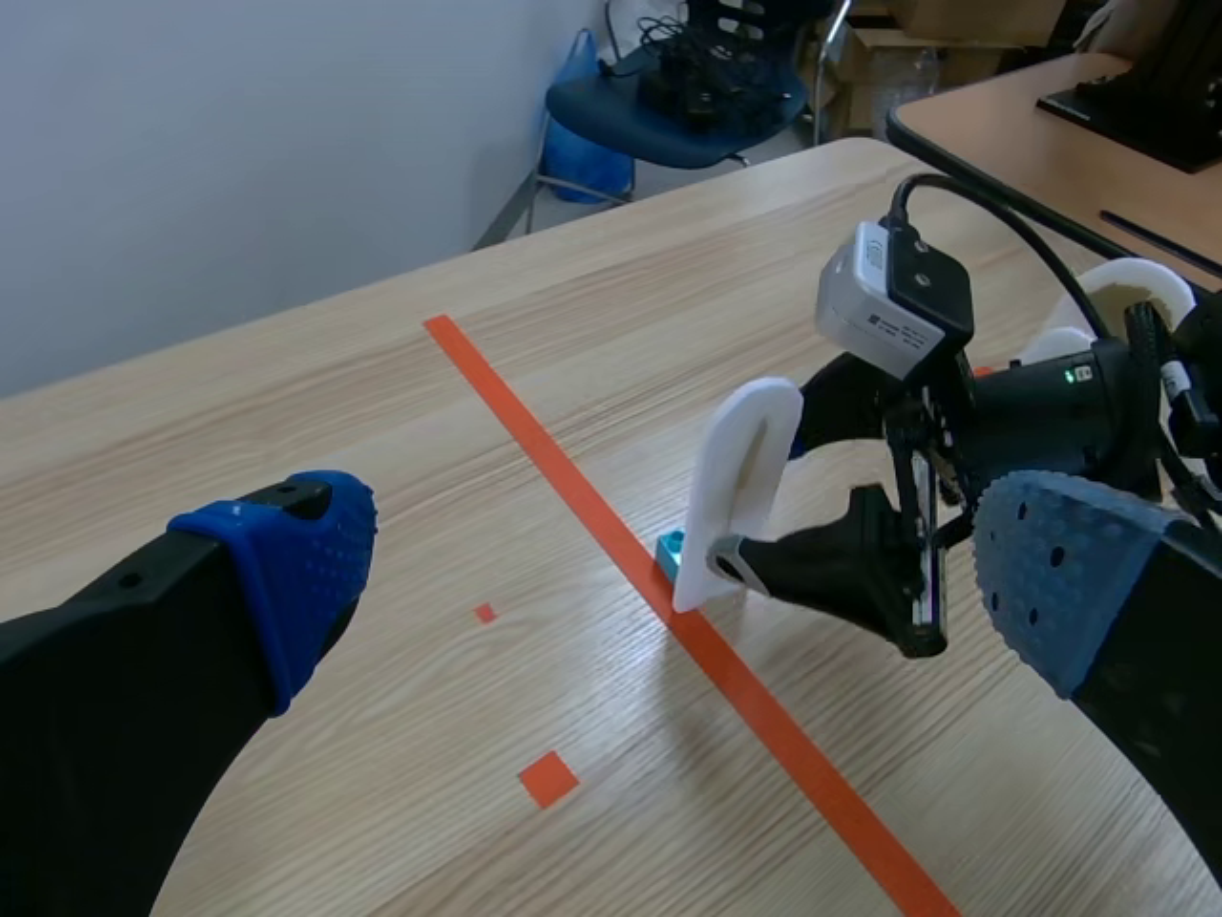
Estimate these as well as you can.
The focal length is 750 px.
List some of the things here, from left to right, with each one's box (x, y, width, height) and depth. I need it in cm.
- blue chair: [527, 0, 305, 233], 155.0 cm
- blue plastic bag: [542, 29, 90, 174], 198.4 cm
- teal plastic block: [655, 529, 29, 54], 40.0 cm
- black monitor stand: [1039, 0, 183, 174], 82.6 cm

